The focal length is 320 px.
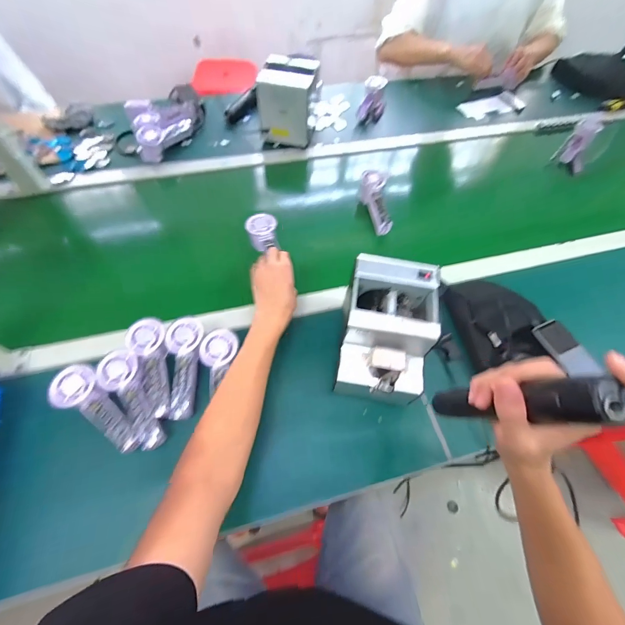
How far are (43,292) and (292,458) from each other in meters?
0.722

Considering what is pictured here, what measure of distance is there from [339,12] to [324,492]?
2.744 metres

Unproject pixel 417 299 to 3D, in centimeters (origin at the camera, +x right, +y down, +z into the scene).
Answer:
(16.4, -2.0, 49.6)

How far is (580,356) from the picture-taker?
52.2cm

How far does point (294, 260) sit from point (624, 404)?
699mm

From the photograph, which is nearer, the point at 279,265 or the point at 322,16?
the point at 279,265

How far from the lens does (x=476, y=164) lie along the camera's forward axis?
1.802 m

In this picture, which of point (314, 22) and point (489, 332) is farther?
point (314, 22)

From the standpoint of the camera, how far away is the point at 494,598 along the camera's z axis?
0.993 metres

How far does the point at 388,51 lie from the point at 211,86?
0.959 metres

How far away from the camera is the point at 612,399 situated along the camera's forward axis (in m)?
0.212

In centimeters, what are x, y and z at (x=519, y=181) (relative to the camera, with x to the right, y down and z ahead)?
(103.9, -65.8, 158.9)

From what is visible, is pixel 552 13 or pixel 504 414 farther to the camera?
pixel 552 13

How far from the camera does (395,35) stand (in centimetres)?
110.0

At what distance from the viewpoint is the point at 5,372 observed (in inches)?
20.30

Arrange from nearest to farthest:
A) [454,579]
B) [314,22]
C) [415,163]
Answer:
1. [454,579]
2. [415,163]
3. [314,22]

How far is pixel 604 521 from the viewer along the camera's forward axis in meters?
1.173

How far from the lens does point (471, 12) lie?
1.024 meters

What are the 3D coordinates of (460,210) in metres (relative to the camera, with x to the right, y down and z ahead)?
(0.865, -0.594, 1.843)

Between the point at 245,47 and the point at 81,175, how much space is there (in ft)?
5.825

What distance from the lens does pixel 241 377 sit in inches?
16.21

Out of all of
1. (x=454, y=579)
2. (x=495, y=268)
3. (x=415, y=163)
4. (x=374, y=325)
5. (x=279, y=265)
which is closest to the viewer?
(x=374, y=325)

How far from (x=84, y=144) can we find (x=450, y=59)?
1.107 metres
